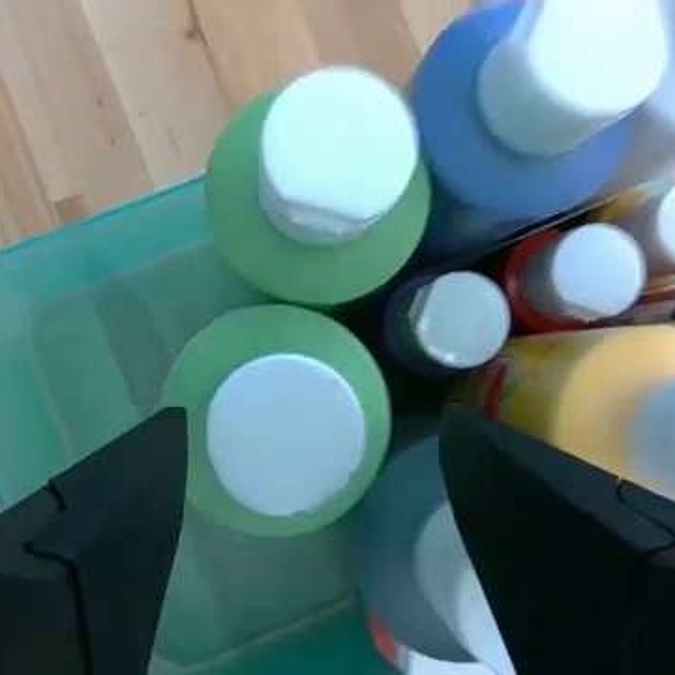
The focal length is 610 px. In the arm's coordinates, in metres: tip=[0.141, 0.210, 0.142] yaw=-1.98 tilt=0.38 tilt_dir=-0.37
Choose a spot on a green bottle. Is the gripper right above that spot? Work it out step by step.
Green bottle: pixel (278, 422)
Spot straight below the gripper: (328, 436)
Gap right in the picture ≈ -0.009 m
Gap up in the picture ≈ 0.003 m
Picture right, in the arm's axes = (cos(yaw), sin(yaw)) = (cos(-1.98), sin(-1.98)) = (-0.398, -0.917)
Picture up, in the arm's axes = (-sin(yaw), cos(yaw)) = (0.917, -0.398)
Move = gap right × picture right + gap up × picture up = -0.009 × (-0.398, -0.917) + 0.003 × (0.917, -0.398) = (0.006, 0.007) m
New position = tip + move = (0.141, 0.210) + (0.006, 0.007) = (0.147, 0.217) m
Length of the move = √(0.006² + 0.007²) = 0.009 m
Lined up (within 0.02 m)? 0.009 < 0.02, so yes
